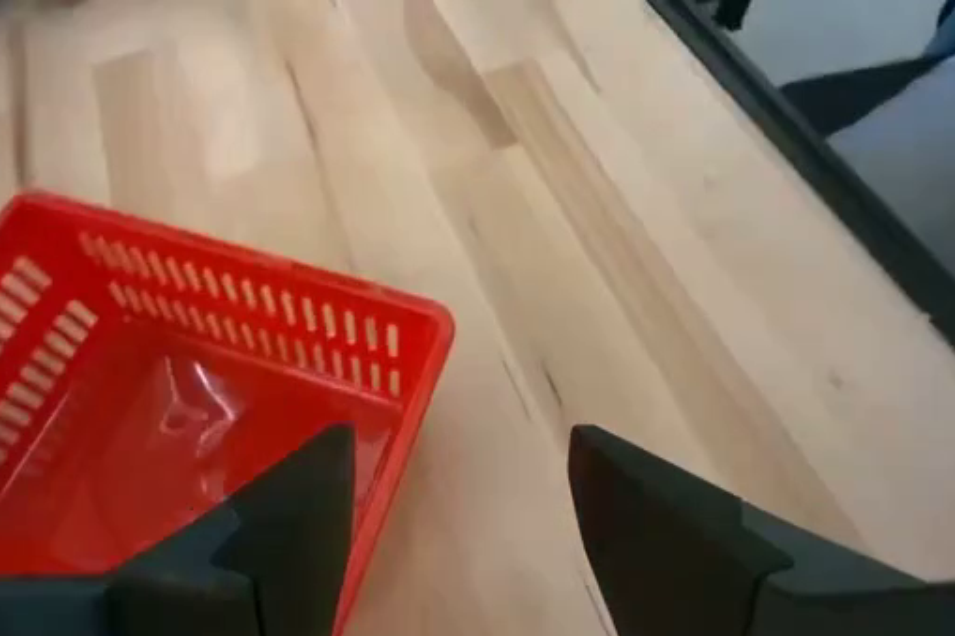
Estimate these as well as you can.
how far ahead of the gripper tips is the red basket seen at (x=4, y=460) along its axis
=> Around 8.0 centimeters
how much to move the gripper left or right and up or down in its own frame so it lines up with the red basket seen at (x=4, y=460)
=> Left 14.7 centimeters, down 5.1 centimeters
